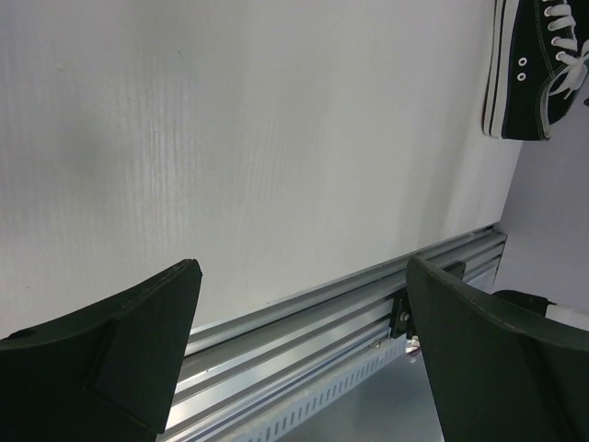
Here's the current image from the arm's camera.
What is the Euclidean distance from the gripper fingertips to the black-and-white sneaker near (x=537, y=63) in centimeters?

45 centimetres

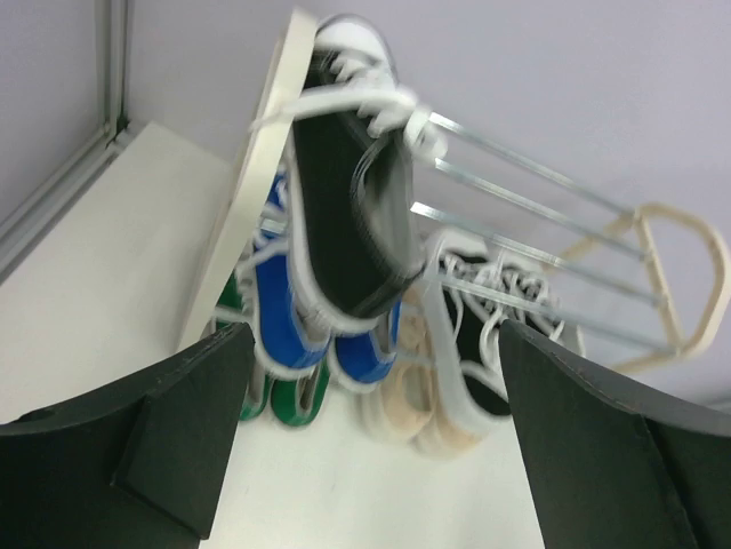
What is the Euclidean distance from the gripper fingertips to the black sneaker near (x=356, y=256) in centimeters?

9 centimetres

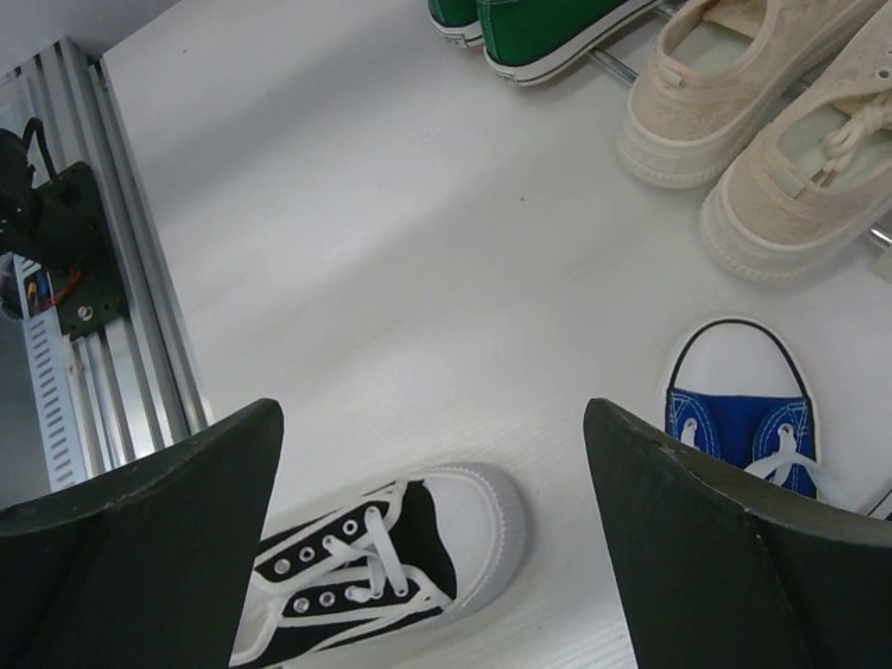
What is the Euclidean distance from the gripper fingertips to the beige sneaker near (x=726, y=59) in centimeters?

31 centimetres

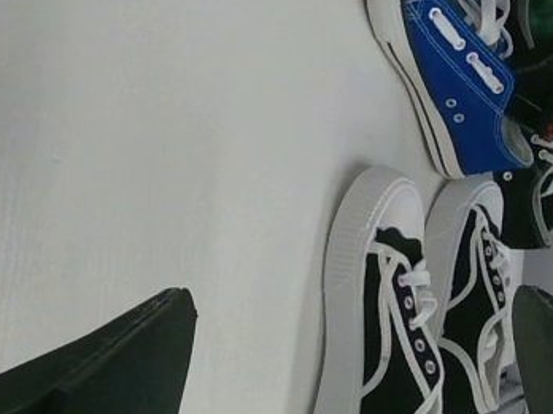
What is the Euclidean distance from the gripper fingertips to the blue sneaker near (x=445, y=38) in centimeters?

37 centimetres

